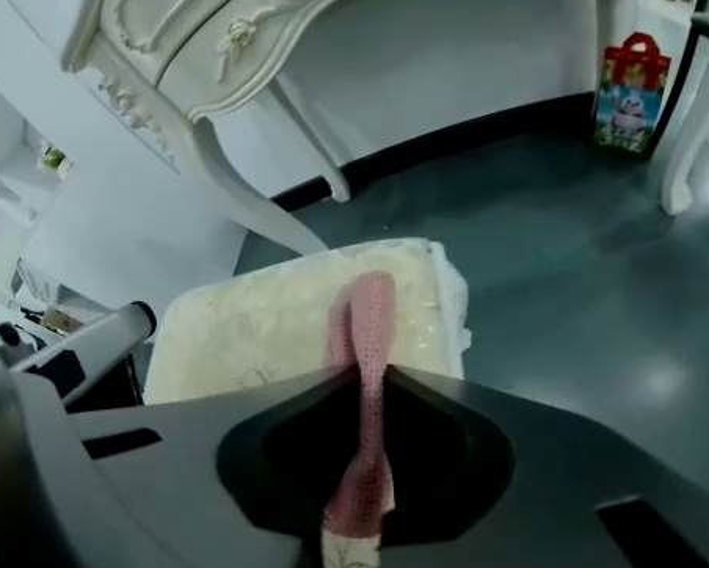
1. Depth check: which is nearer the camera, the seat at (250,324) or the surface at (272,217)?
the seat at (250,324)
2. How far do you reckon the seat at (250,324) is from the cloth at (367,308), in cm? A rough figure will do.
11 centimeters
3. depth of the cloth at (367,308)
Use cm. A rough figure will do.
11 centimeters
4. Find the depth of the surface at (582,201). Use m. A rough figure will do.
0.42 meters
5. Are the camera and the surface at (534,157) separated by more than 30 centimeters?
yes
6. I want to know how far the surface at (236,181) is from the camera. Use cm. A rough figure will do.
36 centimeters
